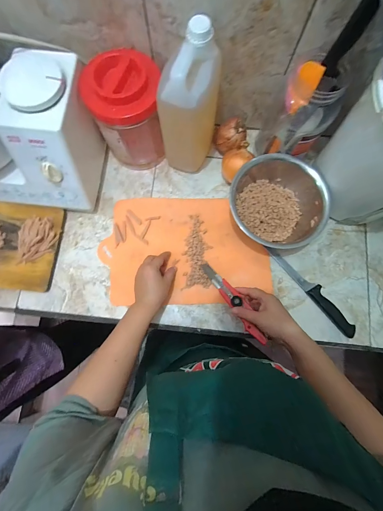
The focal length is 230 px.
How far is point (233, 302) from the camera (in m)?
0.43
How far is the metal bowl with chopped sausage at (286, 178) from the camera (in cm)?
48.9
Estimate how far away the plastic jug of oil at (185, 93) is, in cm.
45.2
